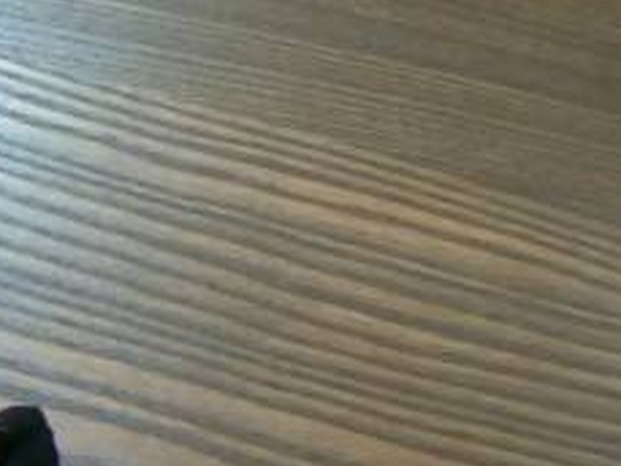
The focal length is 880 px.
Question: At what distance from the camera does the spot at pixel (x=459, y=196) appear (inches)? Leave out the unit.
Answer: 12.2

Question: Looking at this photo, what's the depth of the spot at pixel (x=275, y=6) (inches)? Leave out the unit.
Answer: 12.3

Question: If I'm looking through this camera, how far away is the spot at pixel (x=516, y=142) (inches)? Leave out the unit.
Answer: 12.3

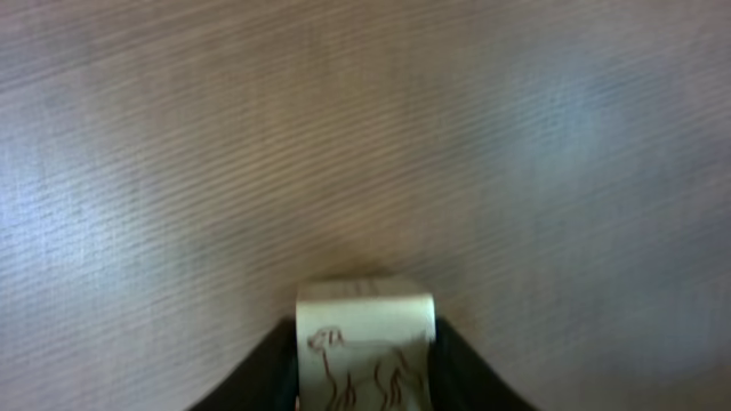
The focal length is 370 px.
Question: At what distance from the camera does the spot at pixel (x=501, y=361) appear (inches)? Leave out the unit.
Answer: 4.8

Question: Looking at this photo, what's the depth of the spot at pixel (x=241, y=322) (inches)? Leave out the unit.
Answer: 4.1

Question: If I'm looking through this camera, how far away is the spot at pixel (x=93, y=250) (inches)? Leave out the unit.
Answer: 3.8

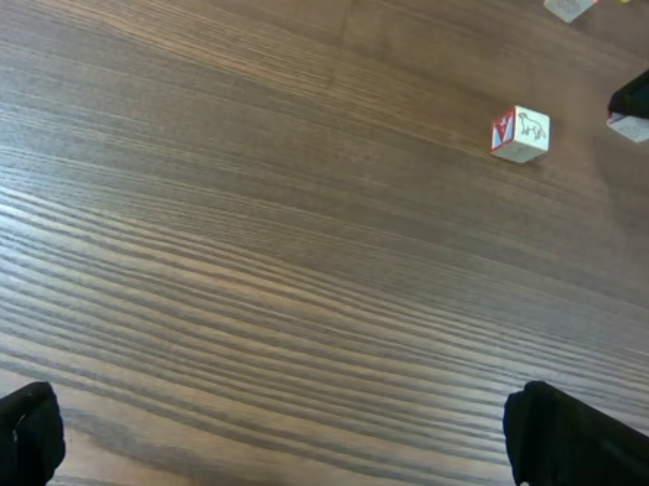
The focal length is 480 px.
Question: At what distance from the camera does the spot at pixel (x=303, y=54) appear (inches)? Leave out the unit.
Answer: 13.8

Question: Looking at this photo, what's the depth of the spot at pixel (x=213, y=306) (inches)? Leave out the unit.
Answer: 11.6

Question: If I'm looking through this camera, how far away is the spot at pixel (x=147, y=199) (inches)? Leave out the unit.
Answer: 11.6

